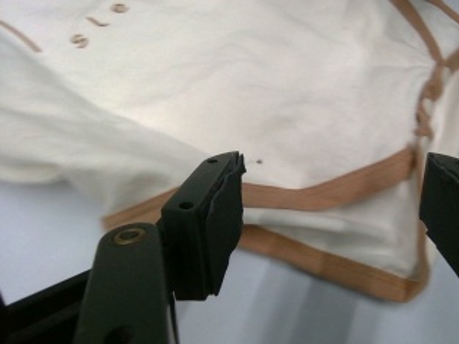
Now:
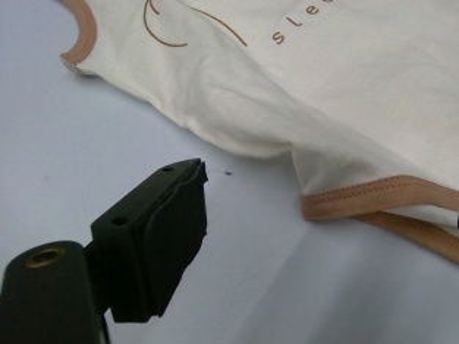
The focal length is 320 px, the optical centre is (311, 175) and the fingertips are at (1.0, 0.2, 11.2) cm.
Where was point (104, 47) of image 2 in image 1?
out of view
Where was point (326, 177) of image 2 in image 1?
[117, 195]
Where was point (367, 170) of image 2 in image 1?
[159, 181]
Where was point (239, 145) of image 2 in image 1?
[14, 171]
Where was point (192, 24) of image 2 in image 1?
out of view
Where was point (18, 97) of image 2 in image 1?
out of view
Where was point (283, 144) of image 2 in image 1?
[51, 165]
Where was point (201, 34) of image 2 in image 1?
out of view
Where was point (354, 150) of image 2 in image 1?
[140, 161]
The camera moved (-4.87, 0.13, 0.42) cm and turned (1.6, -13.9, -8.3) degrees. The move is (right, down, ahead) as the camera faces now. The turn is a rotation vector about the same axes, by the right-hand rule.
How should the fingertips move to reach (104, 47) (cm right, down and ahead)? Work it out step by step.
In image 1: out of view, so can't triangulate
Depth ≈ 19.8 cm
Right of the camera ≈ -13.0 cm
Down from the camera ≈ -8.1 cm
From the fingertips = (right, down, depth) - fingertips = (-13.0, -8.1, 19.8) - (1.0, 0.2, 11.2) = (-14.0, -8.3, 8.6) cm
Between the fingers? no
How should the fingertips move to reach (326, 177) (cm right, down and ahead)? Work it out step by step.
In image 1: (117, 195)
Lens distortion: small
With the camera's turn undone = (117, 195) rotated by (-1.6, 13.9, 8.3) degrees = (209, 181)
Shift in x = 209 - 326 = -117 px
Pixels from centre = 209 - 311 = -102 px
Depth = (focal length · move right - pixels from centre · move ahead) / shift = (320 · (-4.87) - (-102) · 0.42) / (-117) = (-1558.4 - (-42.84)) / (-117) = -1515.56 / (-117) = 13.0 cm
Right of the camera = (x - centre x) · depth / focal length = (326 - 311) · 13.0 / 320 = 0.6 cm
Down from the camera = (y - centre y) · depth / focal length = (177 - 175) · 13.0 / 320 = 0.1 cm
From the fingertips = (right, down, depth) - fingertips = (0.6, 0.1, 13.0) - (1.0, 0.2, 11.2) = (-0.4, -0.1, 1.8) cm
Between the fingers? no
